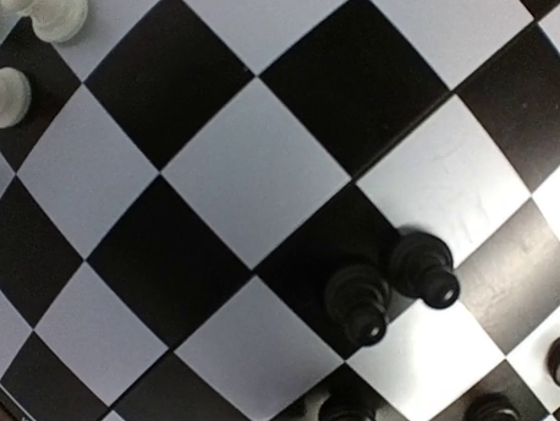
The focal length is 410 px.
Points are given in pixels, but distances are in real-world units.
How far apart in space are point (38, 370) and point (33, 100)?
7.8 cm

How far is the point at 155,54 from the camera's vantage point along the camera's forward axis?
91 millimetres

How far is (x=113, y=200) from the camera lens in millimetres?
97

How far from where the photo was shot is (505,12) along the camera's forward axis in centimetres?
8.3

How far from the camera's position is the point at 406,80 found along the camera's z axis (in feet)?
0.287

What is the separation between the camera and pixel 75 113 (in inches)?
3.73

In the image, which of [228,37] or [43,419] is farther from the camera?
[43,419]

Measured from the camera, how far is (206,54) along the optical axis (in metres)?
0.090

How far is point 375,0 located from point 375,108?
26 millimetres

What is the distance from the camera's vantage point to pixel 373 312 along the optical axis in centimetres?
7.4

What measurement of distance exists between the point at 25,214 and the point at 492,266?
124 millimetres

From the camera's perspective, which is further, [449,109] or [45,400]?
[45,400]

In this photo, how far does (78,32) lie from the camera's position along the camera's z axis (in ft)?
0.301

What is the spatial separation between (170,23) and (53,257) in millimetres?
67

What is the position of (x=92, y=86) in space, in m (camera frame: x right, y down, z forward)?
(-0.047, -0.031, 0.093)

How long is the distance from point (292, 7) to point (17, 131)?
0.257 ft

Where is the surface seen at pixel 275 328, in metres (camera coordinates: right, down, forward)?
(-0.001, 0.029, 0.098)

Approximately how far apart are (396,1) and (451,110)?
2.9cm

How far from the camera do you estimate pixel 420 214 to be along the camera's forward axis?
0.300ft

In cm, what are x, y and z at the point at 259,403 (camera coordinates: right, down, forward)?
(-0.6, 5.1, 10.2)
